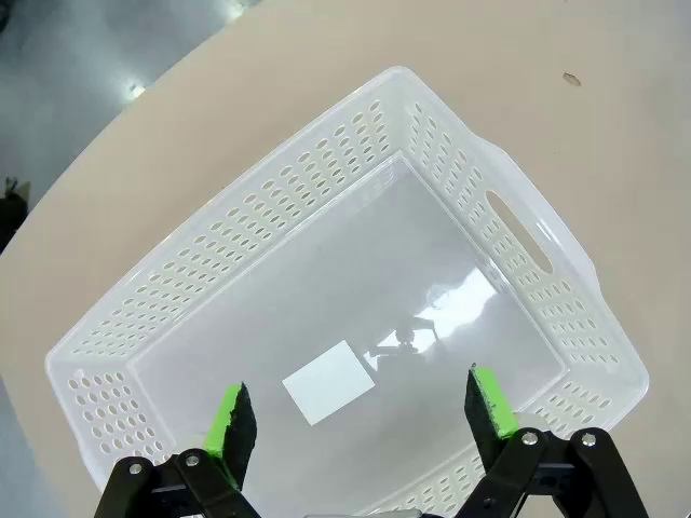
[request] Can I get the width of the flat white label seen at (329,381)? (in cm) Return JSON.
[reply] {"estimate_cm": 3.5}
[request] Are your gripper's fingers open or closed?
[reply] The gripper's fingers are open, with a wide gap between them.
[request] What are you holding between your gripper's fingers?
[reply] Nothing
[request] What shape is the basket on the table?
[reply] Rectangular with rounded corners
